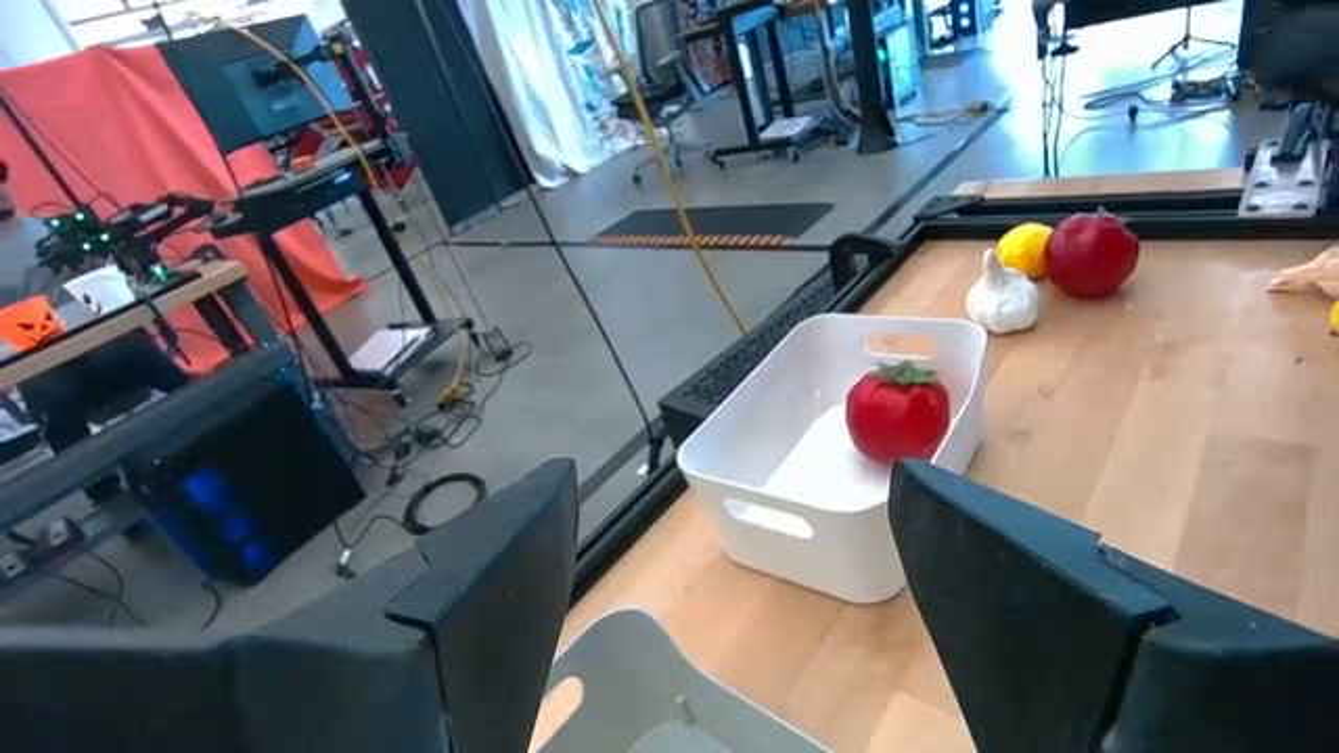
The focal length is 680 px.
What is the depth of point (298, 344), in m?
3.197
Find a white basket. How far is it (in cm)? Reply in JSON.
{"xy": [829, 532], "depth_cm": 35.9}
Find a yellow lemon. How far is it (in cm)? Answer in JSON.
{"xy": [1019, 249], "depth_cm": 62.1}
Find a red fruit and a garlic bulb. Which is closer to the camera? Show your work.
Red fruit: at (900, 396), depth ≈ 41.6 cm
Garlic bulb: at (1001, 295), depth ≈ 56.5 cm
Compare the depths: 41.6 < 56.5
Closer: red fruit
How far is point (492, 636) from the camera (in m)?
0.071
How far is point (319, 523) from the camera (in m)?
2.369
